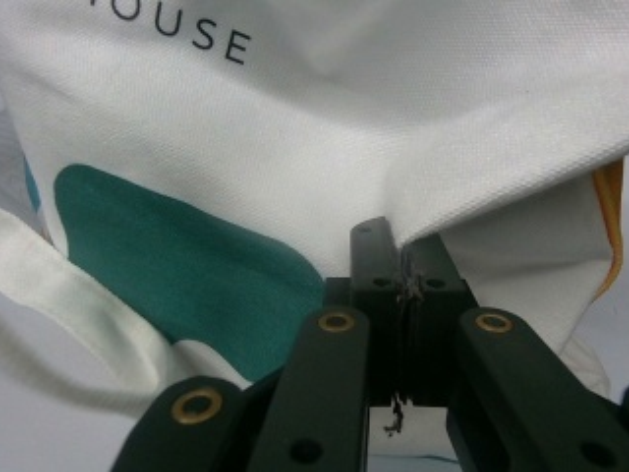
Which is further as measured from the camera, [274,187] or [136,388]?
[136,388]

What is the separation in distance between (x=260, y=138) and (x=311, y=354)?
117mm

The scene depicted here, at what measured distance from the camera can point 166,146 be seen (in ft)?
0.579

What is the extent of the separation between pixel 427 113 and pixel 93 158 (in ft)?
0.483

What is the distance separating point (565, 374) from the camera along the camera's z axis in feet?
0.190

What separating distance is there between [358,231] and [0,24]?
0.593ft

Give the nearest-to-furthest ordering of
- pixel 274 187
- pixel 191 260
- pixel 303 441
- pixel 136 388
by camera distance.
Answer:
pixel 303 441 < pixel 274 187 < pixel 191 260 < pixel 136 388

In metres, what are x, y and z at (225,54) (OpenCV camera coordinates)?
(-0.033, -0.067, 0.159)

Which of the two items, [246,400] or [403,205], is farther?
[403,205]

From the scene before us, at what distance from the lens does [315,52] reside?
0.140m

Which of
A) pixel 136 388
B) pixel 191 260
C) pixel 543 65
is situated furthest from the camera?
pixel 136 388

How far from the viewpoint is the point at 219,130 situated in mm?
169

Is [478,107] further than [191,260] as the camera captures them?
No

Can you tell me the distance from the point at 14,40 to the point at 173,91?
2.99 inches

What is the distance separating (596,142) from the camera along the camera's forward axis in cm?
8.4

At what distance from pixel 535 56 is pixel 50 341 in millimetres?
308

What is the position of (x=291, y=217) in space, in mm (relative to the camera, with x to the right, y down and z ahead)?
(-8, -7, 167)

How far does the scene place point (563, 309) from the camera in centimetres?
15.9

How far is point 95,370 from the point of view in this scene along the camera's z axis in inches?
10.35

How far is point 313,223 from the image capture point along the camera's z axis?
16.3cm

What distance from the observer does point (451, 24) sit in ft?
0.359

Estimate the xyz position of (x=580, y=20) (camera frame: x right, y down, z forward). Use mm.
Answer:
(59, -48, 90)

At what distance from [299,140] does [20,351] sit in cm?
23.9
